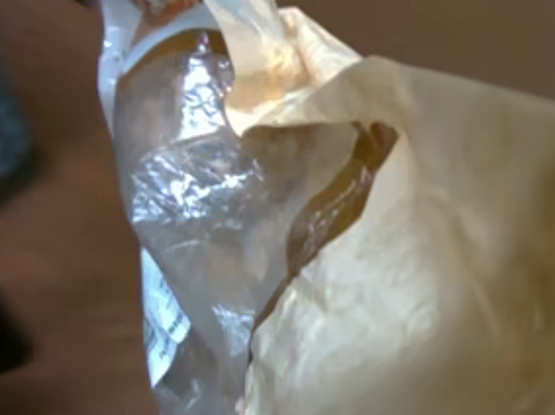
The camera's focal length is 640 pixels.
Q: How far apart are pixel (x=403, y=57) and pixel (x=452, y=46) in real space, point to point? Answer in m.
A: About 0.059 meters.
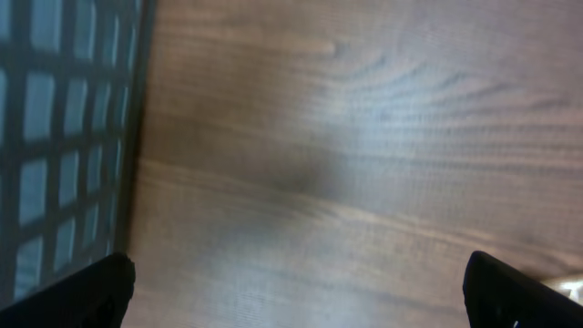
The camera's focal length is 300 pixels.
Q: How far apart are pixel (x=541, y=145) and pixel (x=487, y=261) in real space, point to point? Answer in m.
A: About 0.216 meters.
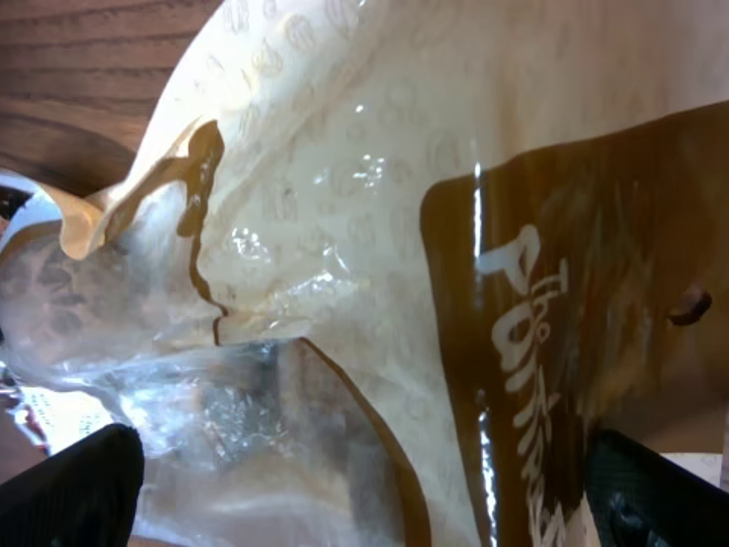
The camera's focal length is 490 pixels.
Q: How far apart are pixel (x=644, y=377) and pixel (x=511, y=462) in real space, point to point? Answer in m.
A: About 0.036 meters.
